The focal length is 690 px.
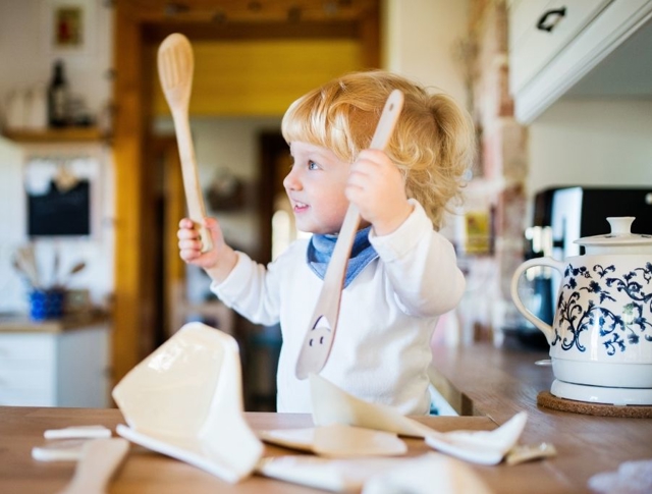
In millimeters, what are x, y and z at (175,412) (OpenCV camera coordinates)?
(-121, 133, 555)

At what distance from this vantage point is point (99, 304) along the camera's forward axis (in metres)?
3.03

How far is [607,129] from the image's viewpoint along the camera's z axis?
148 centimetres

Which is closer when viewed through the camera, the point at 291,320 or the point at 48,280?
the point at 291,320

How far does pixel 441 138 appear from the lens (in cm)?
100

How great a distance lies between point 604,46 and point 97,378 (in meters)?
2.47

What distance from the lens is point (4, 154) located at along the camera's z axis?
308cm

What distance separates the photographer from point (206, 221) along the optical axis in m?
0.97

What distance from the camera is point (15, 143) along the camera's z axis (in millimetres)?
3035

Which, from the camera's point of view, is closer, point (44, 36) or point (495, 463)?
point (495, 463)

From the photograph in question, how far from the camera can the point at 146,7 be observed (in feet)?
9.71

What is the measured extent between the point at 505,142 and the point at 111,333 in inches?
78.4

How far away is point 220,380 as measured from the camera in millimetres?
533

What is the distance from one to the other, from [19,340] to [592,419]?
2201 millimetres

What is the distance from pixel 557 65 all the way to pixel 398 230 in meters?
0.82

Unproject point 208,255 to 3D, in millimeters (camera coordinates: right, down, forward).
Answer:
(-174, 12, 1022)

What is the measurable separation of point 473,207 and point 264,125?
3799mm

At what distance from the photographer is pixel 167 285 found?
5.73 meters

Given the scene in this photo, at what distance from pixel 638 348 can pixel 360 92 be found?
0.49 metres

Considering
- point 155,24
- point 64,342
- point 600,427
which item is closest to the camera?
point 600,427

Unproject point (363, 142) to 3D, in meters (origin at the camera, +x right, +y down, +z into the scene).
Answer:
(0.05, -0.15, 0.95)

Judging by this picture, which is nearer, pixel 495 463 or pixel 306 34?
pixel 495 463

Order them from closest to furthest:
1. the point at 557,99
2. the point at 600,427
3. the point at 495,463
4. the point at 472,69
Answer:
1. the point at 495,463
2. the point at 600,427
3. the point at 557,99
4. the point at 472,69
